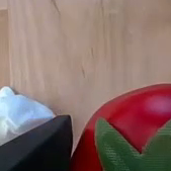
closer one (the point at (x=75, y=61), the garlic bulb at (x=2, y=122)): garlic bulb at (x=2, y=122)
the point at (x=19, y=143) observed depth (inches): 3
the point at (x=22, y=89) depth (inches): 6
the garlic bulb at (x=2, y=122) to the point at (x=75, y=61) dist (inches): 2
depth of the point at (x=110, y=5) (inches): 6
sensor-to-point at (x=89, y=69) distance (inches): 6
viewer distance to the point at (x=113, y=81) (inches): 6
